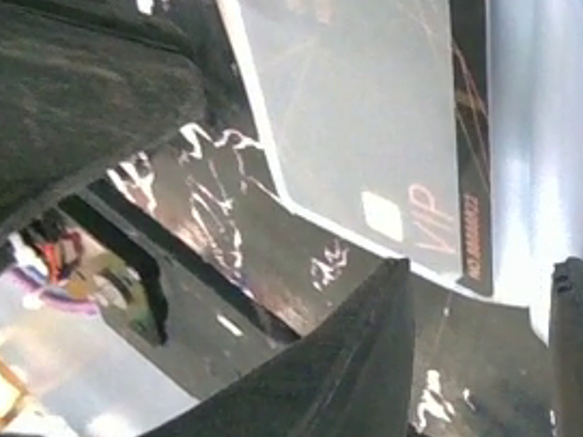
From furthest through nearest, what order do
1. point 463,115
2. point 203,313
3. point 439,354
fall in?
point 203,313 > point 439,354 > point 463,115

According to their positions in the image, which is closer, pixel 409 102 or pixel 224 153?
pixel 409 102

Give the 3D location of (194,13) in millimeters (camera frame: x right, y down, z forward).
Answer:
(-22, -49, 229)

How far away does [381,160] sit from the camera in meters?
0.18

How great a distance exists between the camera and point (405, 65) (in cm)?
15.4

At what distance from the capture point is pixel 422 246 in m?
0.19

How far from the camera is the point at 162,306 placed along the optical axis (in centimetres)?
42.2

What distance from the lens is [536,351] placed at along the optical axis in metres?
0.22

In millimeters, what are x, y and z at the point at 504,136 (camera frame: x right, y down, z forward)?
(35, -13, 152)

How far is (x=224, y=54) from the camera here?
0.760ft

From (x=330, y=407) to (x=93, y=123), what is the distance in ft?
0.27

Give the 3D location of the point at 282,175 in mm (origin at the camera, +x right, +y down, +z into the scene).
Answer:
(-1, -10, 208)

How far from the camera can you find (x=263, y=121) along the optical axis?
0.20m

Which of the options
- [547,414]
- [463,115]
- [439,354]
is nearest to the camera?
[463,115]

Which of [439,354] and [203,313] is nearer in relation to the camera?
[439,354]

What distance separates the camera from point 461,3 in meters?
0.14

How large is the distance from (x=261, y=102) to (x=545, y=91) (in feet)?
0.23

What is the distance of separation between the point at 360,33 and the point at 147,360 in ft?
1.23

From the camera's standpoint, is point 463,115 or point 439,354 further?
point 439,354

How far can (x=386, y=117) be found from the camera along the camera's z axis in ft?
0.55

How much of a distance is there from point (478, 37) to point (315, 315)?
17.6 centimetres

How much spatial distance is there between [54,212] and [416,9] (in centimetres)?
31.0

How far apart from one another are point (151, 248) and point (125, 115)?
23.6cm
